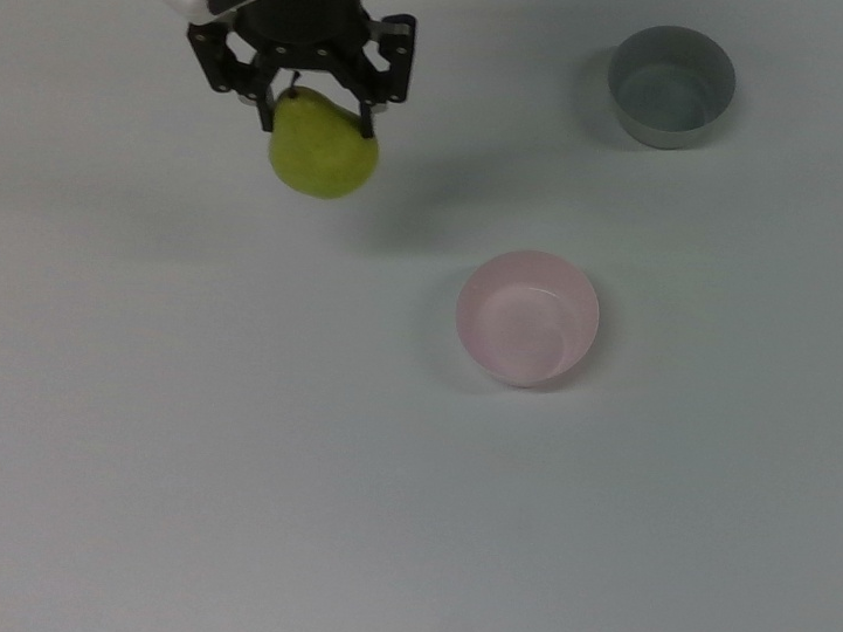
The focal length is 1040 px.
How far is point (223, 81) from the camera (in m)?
0.69
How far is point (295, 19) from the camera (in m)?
0.61
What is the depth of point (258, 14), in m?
0.61
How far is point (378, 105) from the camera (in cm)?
72.4
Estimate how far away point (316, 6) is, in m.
0.60
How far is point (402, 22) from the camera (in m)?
0.67
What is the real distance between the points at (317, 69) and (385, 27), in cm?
5.6
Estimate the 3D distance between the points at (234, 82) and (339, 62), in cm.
8.5
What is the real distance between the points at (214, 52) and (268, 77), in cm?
3.6
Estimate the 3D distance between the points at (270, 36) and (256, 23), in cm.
1.1
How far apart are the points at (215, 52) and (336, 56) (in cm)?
7.8
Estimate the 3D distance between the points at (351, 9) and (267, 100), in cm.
12.4
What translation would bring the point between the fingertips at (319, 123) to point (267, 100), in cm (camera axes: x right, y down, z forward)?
-2.9, -1.2, -3.0
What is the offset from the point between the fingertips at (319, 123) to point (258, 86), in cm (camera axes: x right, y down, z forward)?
-2.8, -1.7, -5.4
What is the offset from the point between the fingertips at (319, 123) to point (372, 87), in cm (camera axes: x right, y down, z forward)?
4.6, -1.8, -4.1
